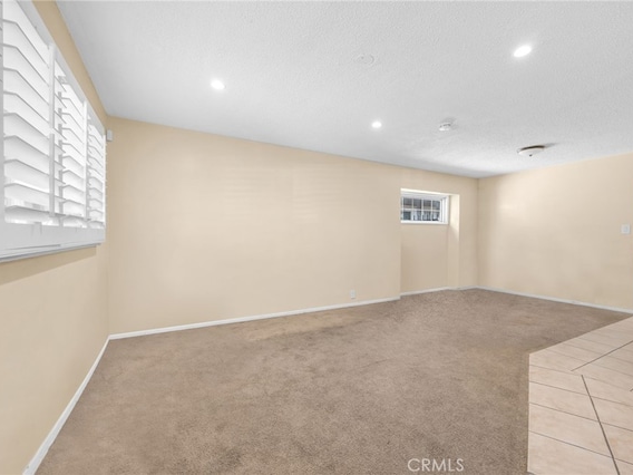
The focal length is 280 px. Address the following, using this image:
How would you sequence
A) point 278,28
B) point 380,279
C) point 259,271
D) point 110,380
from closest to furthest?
point 278,28, point 110,380, point 259,271, point 380,279

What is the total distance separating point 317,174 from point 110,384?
3383 millimetres

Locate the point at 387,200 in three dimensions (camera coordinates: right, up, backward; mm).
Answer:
(1275, 672, -4961)

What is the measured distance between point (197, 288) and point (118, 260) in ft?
2.90

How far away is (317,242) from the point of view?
4.31 metres

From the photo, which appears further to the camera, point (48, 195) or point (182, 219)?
point (182, 219)

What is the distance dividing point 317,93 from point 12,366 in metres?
2.60

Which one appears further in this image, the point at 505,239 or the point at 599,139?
the point at 505,239

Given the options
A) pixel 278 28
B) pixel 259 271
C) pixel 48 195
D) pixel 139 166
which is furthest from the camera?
pixel 259 271

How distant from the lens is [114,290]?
10.2ft

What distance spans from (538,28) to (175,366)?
3627mm

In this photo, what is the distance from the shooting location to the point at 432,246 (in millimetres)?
5890

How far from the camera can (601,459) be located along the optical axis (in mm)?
1399

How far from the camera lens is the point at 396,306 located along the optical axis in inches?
181

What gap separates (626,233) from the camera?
4.11 metres

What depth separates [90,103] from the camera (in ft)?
7.68

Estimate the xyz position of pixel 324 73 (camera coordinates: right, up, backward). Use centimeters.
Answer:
(7, 130, -221)

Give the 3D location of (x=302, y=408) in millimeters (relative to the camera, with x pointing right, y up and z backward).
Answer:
(-90, -1136, -1855)

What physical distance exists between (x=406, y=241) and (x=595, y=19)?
420cm

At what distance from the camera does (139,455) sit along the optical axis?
1.49 meters

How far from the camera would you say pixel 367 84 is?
7.71ft

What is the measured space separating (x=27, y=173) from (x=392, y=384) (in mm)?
2503

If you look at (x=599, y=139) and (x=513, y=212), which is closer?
(x=599, y=139)
